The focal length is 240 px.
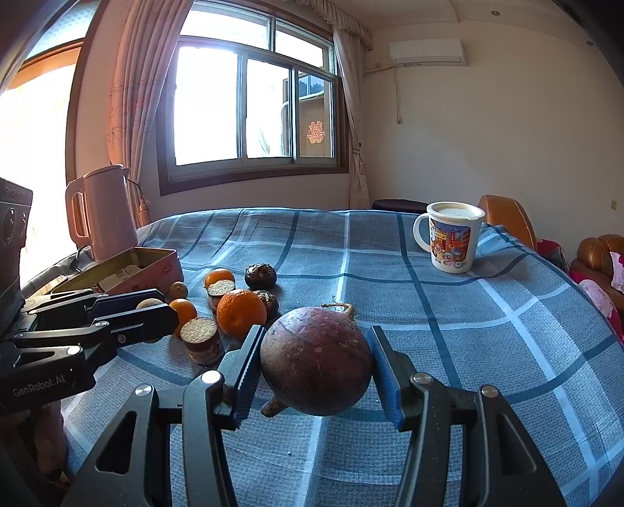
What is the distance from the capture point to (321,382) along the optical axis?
0.080 meters

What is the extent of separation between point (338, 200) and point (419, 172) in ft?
2.993

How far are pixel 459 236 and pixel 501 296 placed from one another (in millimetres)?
110

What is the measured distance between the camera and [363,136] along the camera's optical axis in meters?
2.267

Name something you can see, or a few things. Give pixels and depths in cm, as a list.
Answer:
- blue checked tablecloth (448, 332): 21.3 cm

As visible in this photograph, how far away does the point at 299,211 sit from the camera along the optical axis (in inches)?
19.21

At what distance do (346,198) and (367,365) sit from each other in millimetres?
2497

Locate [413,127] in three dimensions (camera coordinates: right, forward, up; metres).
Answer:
(1.016, 1.996, 1.451)

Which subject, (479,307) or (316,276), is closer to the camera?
(479,307)

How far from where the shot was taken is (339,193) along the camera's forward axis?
233.2 cm

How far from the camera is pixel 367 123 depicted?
2.275 metres

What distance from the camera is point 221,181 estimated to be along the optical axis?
1.353 m

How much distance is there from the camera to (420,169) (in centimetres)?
213.6

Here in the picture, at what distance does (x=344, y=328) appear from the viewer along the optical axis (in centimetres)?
9.6

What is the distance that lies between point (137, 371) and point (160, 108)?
1387mm

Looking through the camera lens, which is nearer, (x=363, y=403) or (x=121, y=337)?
(x=121, y=337)

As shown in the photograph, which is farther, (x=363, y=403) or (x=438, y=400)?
(x=363, y=403)

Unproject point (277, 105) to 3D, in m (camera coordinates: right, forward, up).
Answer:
(-0.300, 1.598, 1.322)
